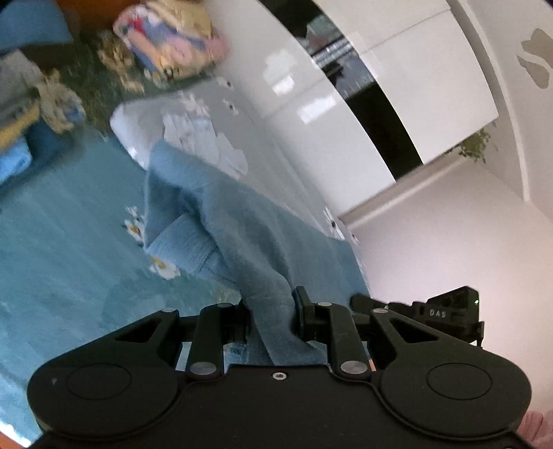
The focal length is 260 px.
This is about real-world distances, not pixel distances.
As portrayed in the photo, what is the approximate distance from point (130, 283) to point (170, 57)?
0.88 m

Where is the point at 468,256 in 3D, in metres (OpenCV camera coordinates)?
(1.953, 0.268, 2.148)

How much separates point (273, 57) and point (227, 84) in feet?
1.47

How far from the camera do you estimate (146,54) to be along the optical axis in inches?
29.80

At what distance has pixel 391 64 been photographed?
4.750ft

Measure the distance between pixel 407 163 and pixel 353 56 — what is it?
0.96 meters

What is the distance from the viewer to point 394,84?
153.6 centimetres

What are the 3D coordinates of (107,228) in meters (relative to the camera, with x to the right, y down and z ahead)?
(-0.351, -0.004, 0.441)

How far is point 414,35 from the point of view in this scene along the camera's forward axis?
1274mm

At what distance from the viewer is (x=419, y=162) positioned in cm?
188.0

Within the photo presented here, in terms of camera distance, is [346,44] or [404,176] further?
[404,176]

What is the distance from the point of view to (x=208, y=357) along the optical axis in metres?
0.06

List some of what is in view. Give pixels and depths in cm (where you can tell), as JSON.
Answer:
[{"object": "white glossy wardrobe", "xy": [346, 121], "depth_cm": 175.0}, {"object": "ribbed cuff", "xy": [180, 242]}, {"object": "light blue knitted garment", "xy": [221, 221]}, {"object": "pale grey pillow", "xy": [194, 117], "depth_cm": 80.4}]

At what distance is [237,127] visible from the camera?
115.8 centimetres

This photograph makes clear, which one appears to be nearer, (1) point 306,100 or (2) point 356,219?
(1) point 306,100

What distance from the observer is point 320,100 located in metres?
1.67

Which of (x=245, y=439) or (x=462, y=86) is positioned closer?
(x=245, y=439)

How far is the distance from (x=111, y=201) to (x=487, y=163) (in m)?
3.82
